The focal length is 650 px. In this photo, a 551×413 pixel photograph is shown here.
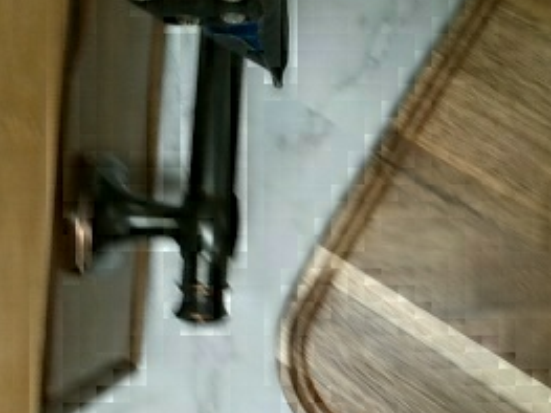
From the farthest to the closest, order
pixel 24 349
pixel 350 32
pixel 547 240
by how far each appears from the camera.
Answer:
1. pixel 350 32
2. pixel 547 240
3. pixel 24 349

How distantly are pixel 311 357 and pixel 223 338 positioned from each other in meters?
0.05

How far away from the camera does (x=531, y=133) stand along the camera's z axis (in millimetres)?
334

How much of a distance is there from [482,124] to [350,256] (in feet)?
0.32

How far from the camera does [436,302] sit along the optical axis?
338 millimetres

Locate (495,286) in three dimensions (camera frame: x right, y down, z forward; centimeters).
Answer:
(11.6, 4.2, 33.5)

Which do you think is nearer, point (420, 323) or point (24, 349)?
point (24, 349)

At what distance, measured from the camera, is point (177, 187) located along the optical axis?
1.201ft

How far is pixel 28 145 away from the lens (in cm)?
24.1

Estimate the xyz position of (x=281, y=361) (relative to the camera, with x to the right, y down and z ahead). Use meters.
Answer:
(0.003, 0.083, 0.346)

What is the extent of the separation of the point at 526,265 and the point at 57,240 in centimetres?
23.0

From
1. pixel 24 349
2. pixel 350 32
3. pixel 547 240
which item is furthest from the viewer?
pixel 350 32

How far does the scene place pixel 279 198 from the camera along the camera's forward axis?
0.36 metres

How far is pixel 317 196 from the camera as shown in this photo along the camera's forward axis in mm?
359

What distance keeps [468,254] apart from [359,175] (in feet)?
0.24

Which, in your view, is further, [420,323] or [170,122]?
[170,122]

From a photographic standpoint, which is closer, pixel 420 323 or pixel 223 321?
pixel 420 323

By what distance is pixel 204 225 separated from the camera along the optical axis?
0.28 m

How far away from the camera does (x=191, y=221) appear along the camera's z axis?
281mm

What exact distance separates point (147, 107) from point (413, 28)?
152 mm

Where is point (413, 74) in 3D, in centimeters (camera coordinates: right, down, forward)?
(7.6, -7.3, 35.4)

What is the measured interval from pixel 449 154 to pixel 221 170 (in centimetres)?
12.8

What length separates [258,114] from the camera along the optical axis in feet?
1.19
